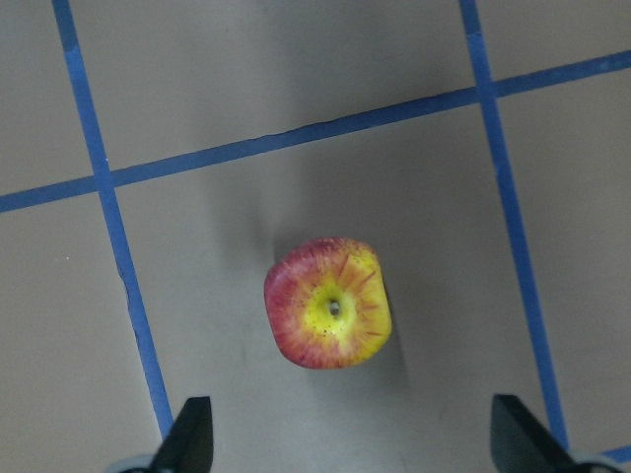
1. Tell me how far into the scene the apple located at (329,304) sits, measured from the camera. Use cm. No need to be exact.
~23 centimeters
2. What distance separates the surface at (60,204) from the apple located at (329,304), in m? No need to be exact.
~0.18 meters
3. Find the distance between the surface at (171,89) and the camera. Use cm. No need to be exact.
~28 centimeters
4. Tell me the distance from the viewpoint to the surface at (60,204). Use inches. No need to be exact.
~11 inches
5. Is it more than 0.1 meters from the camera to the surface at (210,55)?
yes
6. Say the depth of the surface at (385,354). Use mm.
~285 millimeters
